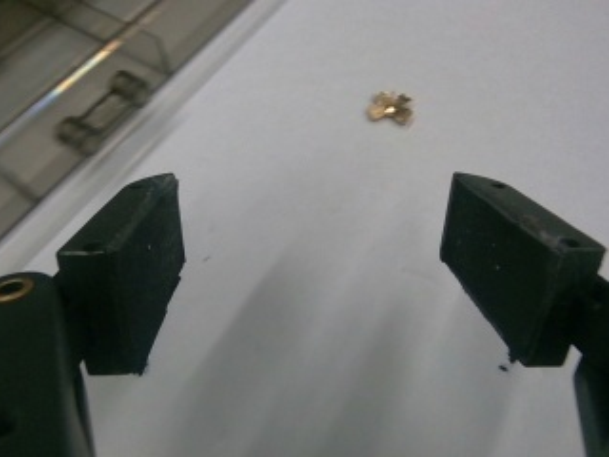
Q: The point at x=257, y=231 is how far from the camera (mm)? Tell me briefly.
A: The depth of the point at x=257, y=231 is 140 mm.
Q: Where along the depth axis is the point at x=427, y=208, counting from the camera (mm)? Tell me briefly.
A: Looking through the camera, the point at x=427, y=208 is about 144 mm away.
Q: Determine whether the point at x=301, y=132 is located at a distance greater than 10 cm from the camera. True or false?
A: True.
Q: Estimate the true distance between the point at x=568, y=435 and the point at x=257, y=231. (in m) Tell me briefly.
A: The real-world distance between the point at x=568, y=435 and the point at x=257, y=231 is approximately 0.105 m.
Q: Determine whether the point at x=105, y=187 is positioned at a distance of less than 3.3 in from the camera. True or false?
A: False.
